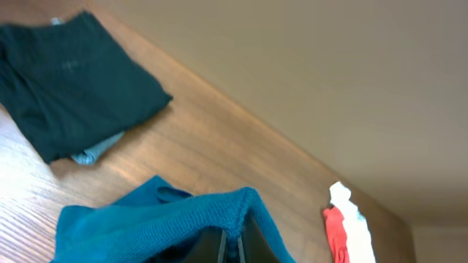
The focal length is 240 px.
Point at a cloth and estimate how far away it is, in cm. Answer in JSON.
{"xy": [78, 93], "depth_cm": 46.8}
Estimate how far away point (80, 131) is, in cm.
43.4
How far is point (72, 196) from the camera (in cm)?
45.3
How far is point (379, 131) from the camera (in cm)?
66.9
